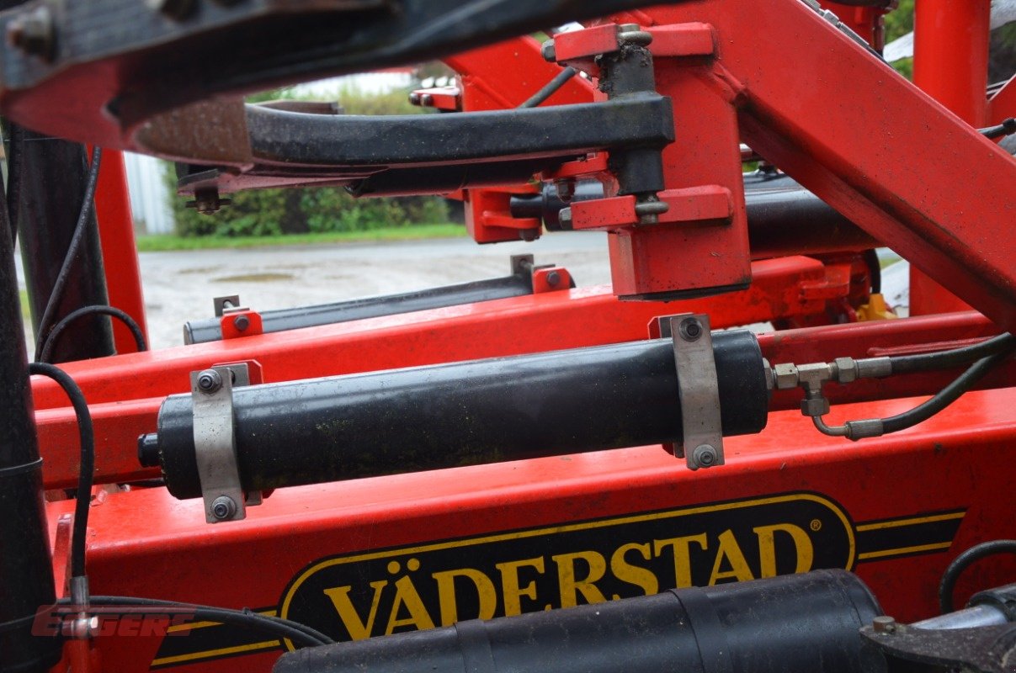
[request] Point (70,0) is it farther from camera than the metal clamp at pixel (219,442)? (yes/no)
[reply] No.
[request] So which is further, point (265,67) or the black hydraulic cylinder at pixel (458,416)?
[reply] The black hydraulic cylinder at pixel (458,416).
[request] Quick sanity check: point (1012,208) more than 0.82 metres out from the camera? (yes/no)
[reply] Yes.
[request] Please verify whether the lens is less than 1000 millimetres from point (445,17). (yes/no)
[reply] Yes.
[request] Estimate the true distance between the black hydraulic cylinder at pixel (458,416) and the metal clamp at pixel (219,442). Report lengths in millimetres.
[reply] Around 183 millimetres, point to point.
